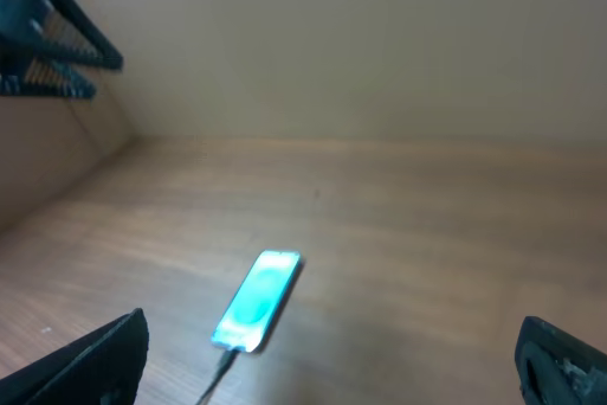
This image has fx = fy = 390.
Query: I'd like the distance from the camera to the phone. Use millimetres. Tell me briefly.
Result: The phone sits 466 millimeters from the camera.
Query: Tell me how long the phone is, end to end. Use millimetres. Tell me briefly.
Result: End to end, the phone spans about 152 millimeters.
